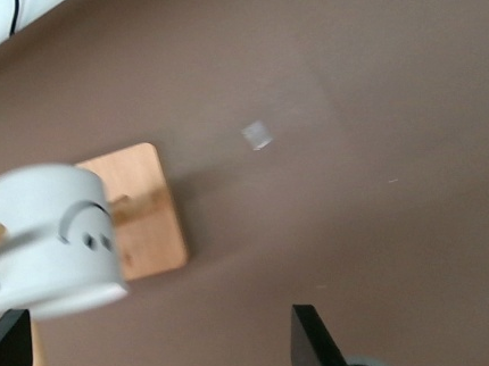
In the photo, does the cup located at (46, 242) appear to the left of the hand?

Yes

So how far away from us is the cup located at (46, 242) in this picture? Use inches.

10.3

